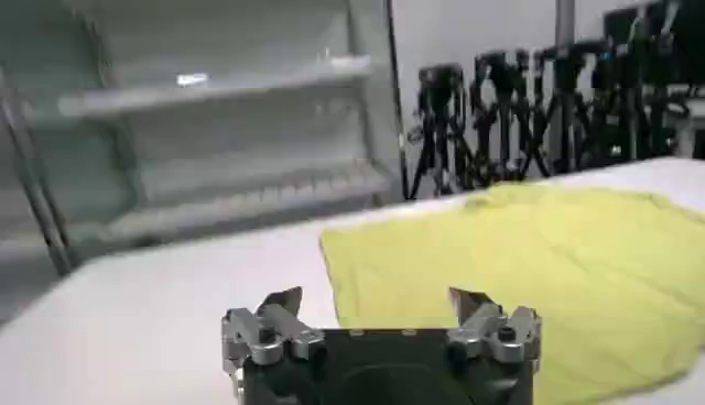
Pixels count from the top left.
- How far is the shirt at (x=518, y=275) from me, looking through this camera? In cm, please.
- 41.5 centimeters
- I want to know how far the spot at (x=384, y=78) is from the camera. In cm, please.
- 105.3 centimeters
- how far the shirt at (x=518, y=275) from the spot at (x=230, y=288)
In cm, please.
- 36.1 centimeters
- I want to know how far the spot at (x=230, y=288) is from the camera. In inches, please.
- 19.1 inches
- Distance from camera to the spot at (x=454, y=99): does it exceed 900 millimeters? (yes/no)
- Yes
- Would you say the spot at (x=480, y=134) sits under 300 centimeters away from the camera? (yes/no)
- Yes
